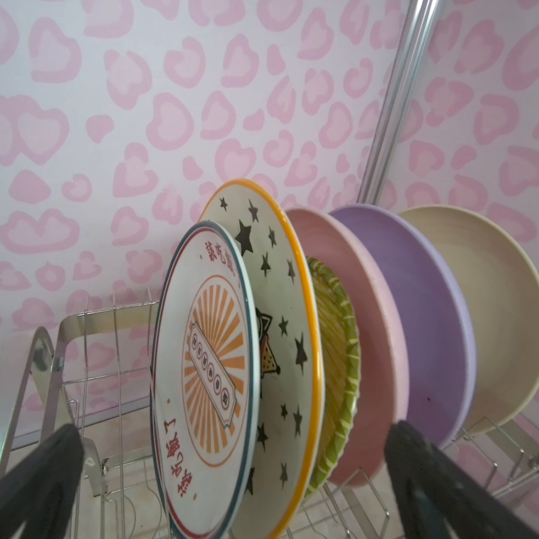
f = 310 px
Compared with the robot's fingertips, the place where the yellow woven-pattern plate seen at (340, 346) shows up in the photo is higher.
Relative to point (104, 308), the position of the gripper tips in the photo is lower.
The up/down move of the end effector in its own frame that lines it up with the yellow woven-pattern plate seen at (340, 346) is 0.033 metres down.
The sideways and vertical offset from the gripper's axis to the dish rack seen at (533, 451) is 0.225 metres to the right and 0.132 metres down.
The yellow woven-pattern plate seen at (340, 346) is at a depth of 0.180 metres.
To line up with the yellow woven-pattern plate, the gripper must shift right.
